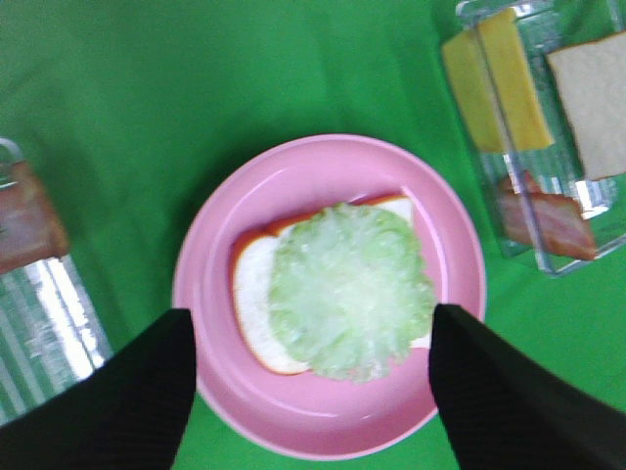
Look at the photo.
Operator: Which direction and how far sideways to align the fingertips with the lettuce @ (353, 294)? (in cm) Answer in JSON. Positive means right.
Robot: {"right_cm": 3.0}
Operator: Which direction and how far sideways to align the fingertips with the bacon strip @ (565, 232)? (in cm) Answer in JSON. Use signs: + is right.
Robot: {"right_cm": 16.3}
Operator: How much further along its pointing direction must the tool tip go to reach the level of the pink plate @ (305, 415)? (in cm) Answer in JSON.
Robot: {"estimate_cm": 15.0}
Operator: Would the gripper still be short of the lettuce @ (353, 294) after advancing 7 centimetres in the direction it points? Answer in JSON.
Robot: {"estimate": true}
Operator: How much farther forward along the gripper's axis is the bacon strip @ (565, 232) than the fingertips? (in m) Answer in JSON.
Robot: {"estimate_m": 0.179}
